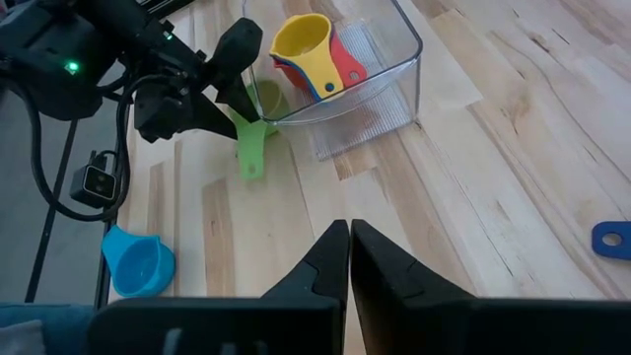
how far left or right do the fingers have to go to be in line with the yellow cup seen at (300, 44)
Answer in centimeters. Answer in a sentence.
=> The left/right gap between the gripper fingers and the yellow cup seen at (300, 44) measures 3.3 cm to the left.
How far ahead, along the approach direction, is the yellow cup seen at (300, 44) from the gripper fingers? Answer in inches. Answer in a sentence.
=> The axial distance from the jaws to the yellow cup seen at (300, 44) is 12.4 in.
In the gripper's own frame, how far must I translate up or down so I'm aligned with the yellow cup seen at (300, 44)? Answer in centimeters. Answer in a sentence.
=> The up/down move of the end effector in its own frame that lines it up with the yellow cup seen at (300, 44) is 7.2 cm up.
